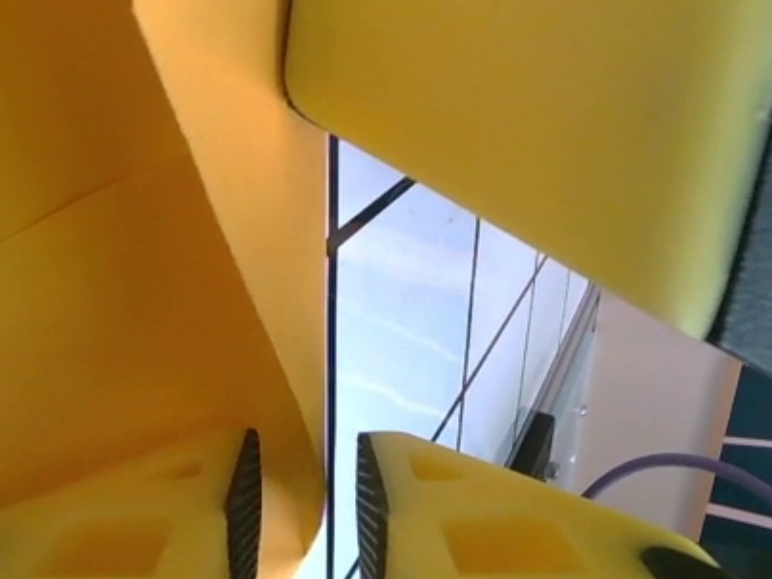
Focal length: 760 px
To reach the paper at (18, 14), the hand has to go left.
